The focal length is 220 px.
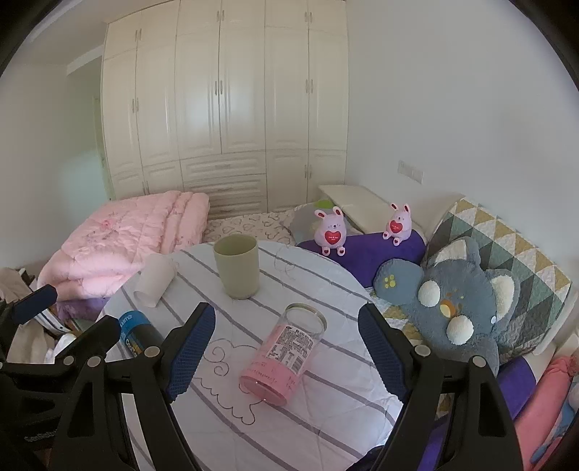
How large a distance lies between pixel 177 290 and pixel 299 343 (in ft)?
0.903

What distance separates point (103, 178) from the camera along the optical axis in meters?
1.604

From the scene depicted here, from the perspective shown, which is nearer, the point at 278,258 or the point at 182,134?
the point at 278,258

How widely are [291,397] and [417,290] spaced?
2.086 feet

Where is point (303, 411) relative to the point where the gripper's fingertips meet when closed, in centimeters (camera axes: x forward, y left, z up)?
(8.8, -2.0, -16.1)

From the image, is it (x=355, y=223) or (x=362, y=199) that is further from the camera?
(x=362, y=199)

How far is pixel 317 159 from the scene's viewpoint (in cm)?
195.1

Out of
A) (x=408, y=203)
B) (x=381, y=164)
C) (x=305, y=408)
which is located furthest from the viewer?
(x=381, y=164)

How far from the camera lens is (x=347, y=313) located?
1.163 feet

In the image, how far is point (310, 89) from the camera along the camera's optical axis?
1.595 metres

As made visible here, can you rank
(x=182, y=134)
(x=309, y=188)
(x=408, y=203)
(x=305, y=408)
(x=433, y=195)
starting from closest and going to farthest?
1. (x=305, y=408)
2. (x=433, y=195)
3. (x=408, y=203)
4. (x=182, y=134)
5. (x=309, y=188)

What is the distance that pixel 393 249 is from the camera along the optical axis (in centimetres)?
79.0

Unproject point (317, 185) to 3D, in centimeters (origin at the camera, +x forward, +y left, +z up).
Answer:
(208.4, -30.9, 60.4)

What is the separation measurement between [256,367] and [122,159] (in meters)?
2.198

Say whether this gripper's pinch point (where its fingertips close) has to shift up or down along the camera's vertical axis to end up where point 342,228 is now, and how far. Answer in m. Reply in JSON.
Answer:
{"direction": "up", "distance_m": 0.105}

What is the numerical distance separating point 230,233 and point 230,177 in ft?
2.255

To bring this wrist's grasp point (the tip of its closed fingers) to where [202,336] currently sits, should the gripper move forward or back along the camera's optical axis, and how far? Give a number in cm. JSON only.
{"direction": "back", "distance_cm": 3.9}

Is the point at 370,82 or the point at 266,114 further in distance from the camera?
the point at 266,114

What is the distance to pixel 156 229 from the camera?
3.224ft

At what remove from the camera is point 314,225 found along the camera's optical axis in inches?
49.36

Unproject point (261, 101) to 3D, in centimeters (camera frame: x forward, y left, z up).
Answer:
(159.1, 20.4, 124.1)

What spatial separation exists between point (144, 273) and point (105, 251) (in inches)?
26.09

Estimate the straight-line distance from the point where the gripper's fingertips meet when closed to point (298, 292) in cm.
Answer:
27.8

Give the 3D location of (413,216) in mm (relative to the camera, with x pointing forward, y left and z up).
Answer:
(1197, -780, 194)

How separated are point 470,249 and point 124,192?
8.240 ft

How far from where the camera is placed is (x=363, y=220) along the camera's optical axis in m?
1.211

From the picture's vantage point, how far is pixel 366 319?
99 millimetres
